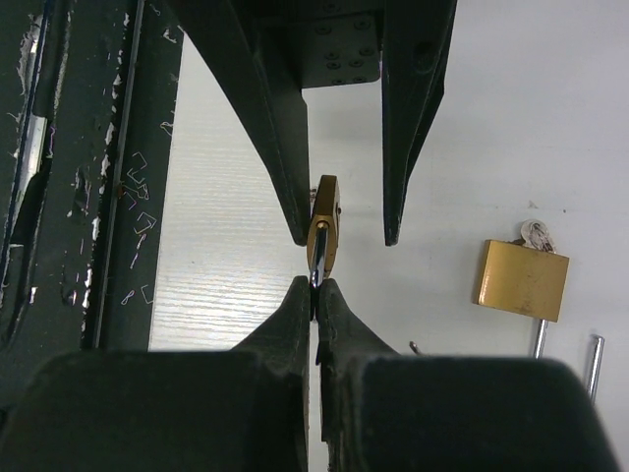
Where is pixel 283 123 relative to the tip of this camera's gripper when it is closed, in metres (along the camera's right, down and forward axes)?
(-0.013, -0.064, 0.001)

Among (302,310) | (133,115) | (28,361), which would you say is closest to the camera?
(302,310)

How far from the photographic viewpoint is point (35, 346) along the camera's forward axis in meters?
0.256

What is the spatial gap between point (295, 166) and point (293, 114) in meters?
0.023

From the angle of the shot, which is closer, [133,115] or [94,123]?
[94,123]

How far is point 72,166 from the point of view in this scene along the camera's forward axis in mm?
275

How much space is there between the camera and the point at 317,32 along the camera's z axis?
144mm

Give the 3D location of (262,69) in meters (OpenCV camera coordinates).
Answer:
(-0.019, -0.058, 0.130)

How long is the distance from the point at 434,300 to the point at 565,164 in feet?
0.468

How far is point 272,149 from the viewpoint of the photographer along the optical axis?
0.149 meters

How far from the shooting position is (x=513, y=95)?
0.950 ft

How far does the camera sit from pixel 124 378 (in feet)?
0.110

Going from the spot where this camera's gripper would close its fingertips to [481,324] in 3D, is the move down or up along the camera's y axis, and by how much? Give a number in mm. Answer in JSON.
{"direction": "down", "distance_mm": 40}

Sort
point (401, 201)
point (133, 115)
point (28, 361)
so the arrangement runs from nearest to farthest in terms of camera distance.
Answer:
point (401, 201) < point (28, 361) < point (133, 115)

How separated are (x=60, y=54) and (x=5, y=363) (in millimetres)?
225

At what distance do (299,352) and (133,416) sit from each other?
51mm

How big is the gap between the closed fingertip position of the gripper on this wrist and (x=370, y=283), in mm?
125

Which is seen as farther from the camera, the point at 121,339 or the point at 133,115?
the point at 133,115

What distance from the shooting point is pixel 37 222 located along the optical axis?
0.882 feet

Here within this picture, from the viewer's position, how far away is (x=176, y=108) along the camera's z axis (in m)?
0.285

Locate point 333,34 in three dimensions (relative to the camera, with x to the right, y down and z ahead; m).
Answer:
(0.006, -0.078, 0.145)

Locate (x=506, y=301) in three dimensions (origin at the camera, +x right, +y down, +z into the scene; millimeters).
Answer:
(124, 40, 252)

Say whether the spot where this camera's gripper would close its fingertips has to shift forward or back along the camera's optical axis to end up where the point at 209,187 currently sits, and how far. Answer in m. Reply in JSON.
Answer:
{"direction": "forward", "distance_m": 0.127}

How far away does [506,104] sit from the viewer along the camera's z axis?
0.288 metres

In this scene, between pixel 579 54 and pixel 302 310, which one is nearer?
pixel 302 310

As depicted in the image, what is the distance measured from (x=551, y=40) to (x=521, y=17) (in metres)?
0.030
